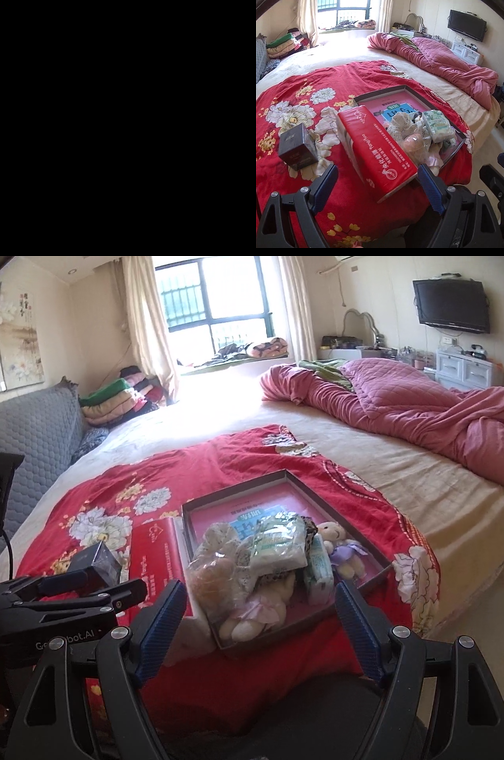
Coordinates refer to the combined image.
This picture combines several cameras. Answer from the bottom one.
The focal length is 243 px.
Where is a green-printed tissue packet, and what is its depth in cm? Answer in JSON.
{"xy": [279, 544], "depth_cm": 24.6}
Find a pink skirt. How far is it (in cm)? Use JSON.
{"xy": [252, 607], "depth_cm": 23.7}
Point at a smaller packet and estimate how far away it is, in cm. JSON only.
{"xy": [319, 572], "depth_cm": 25.3}
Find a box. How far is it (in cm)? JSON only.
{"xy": [242, 503], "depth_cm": 46.5}
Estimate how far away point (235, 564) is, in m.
0.27
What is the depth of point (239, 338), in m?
2.94
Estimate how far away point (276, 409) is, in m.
1.03
